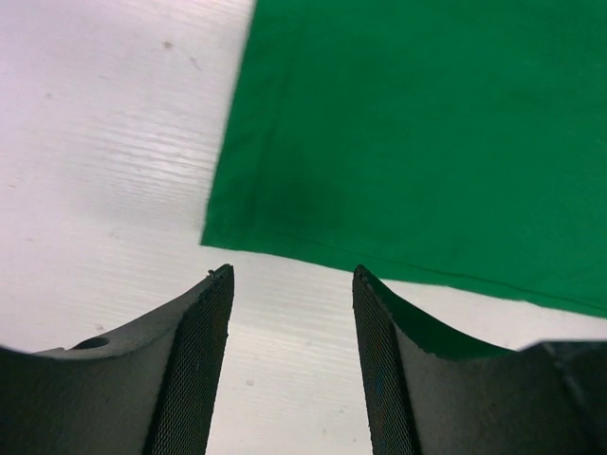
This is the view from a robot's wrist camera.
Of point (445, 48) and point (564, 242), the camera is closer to point (445, 48).
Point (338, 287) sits 20.3 cm from the camera.
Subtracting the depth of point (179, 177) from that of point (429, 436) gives -10.8 cm.
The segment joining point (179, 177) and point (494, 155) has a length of 14.9 cm.
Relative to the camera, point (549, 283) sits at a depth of 20.8 cm.
